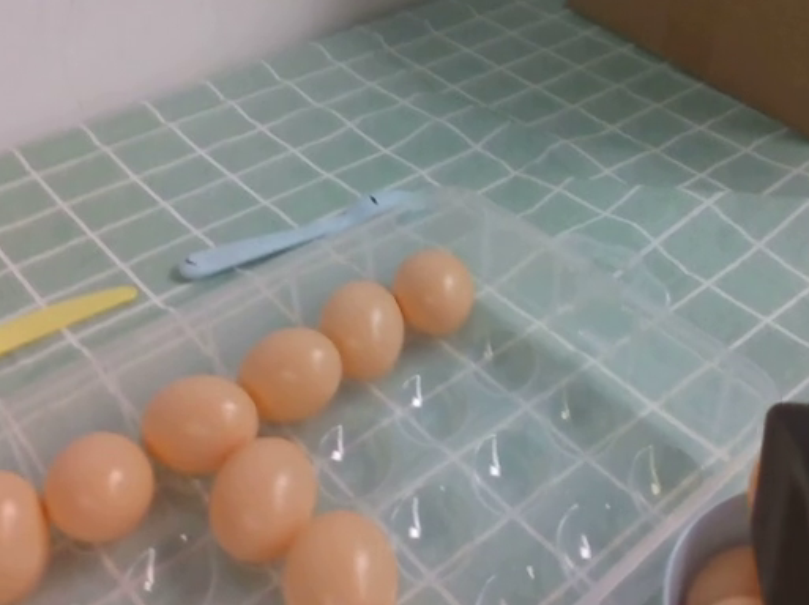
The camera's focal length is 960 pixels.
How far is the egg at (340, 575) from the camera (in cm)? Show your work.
Real size ≈ 4.2 cm
Edges: (283, 575), (398, 575)
Size in pixels = 398 - 283 = 115 px
Distance from the camera = focal length · real size / size in pixels = 960 · 4.2 / 115 = 35.1 cm
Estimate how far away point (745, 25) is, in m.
0.676
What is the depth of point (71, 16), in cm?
64.8
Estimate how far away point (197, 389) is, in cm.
42.2
